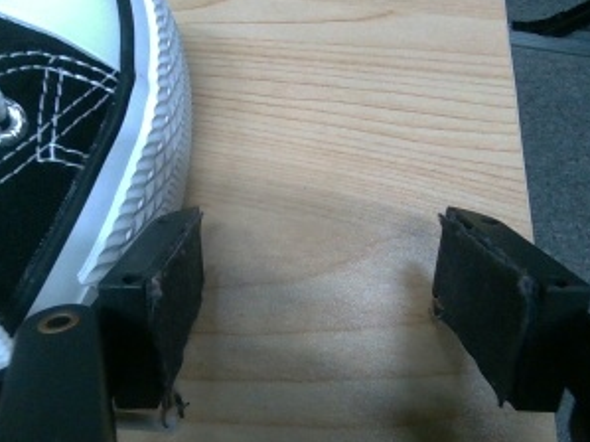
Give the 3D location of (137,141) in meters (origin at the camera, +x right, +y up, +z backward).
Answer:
(-0.035, 0.018, -0.092)

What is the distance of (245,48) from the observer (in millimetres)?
155

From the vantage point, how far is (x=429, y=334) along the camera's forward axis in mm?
106

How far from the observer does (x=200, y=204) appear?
122 mm

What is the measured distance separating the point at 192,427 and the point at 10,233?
55 millimetres

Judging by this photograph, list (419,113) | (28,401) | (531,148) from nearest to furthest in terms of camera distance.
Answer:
(28,401)
(419,113)
(531,148)

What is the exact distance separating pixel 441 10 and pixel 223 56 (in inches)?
3.42

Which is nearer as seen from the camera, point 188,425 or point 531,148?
point 188,425

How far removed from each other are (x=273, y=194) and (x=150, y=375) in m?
0.068

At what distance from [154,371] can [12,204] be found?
40mm

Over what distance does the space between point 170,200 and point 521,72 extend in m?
1.184

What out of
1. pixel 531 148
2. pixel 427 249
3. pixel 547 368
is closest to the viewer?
pixel 547 368

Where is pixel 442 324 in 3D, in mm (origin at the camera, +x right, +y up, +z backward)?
(36, -26, -107)

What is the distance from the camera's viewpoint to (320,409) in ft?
0.317

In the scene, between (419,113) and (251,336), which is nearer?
(251,336)

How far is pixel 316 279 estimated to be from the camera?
11.2cm

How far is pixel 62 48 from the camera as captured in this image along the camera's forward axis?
88 millimetres

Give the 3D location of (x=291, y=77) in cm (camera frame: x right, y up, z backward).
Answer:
(-0.2, 4.9, -14.8)

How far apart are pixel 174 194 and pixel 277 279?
1.35 inches

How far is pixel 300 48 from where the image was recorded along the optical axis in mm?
155

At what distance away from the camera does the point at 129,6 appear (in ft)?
0.339

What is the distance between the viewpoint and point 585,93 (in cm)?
103.8

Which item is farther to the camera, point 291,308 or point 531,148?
point 531,148
